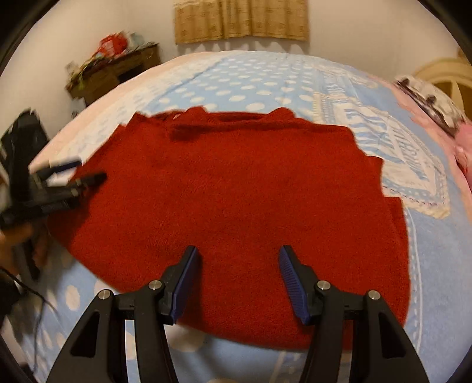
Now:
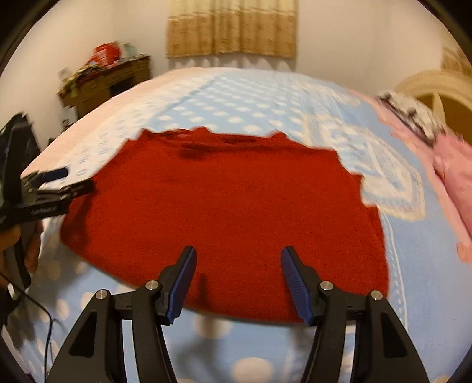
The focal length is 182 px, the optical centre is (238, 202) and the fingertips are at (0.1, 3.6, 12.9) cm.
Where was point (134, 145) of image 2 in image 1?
[124, 130]
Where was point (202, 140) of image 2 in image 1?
[196, 120]
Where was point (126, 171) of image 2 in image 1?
[116, 158]
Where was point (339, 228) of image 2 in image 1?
[351, 222]
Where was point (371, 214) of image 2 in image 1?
[392, 205]
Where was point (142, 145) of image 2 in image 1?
[131, 129]
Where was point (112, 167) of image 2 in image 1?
[102, 154]
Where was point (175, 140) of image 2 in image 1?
[166, 122]
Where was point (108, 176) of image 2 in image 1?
[99, 164]
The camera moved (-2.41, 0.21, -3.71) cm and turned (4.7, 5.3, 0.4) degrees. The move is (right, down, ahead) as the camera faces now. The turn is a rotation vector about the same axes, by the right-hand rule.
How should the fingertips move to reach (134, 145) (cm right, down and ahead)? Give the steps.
Match in image 1: (124, 130)
Lens distortion: too large to triangulate
Estimated depth ≈ 26.8 cm
Right of the camera ≈ -18.2 cm
Down from the camera ≈ -9.9 cm
Offset = (right, down, depth) − fingertips = (-18.2, -9.9, 26.8) − (0.1, 3.6, 12.9) = (-18.3, -13.5, 13.9) cm
Between the fingers? no
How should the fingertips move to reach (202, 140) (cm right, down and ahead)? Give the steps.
Match in image 1: (196, 120)
Lens distortion: small
With the camera's turn undone = (196, 120) rotated by (-4.7, -5.3, -0.4) degrees = (179, 136)
Parallax in x = 179 − 202 = -23 px
Pixels from centre = 179 − 238 = -59 px
Depth = (focal length × move right − pixels from centre × move ahead) ÷ parallax = (182 × (-2.41) − (-59) × (-3.71)) ÷ (-23) = (-438.62 − 218.89) ÷ (-23) = -657.51 ÷ (-23) = 28.6 cm
Right of the camera ≈ -6.0 cm
Down from the camera ≈ -10.3 cm
Offset = (right, down, depth) − fingertips = (-6.0, -10.3, 28.6) − (0.1, 3.6, 12.9) = (-6.1, -13.9, 15.7) cm
Between the fingers? no
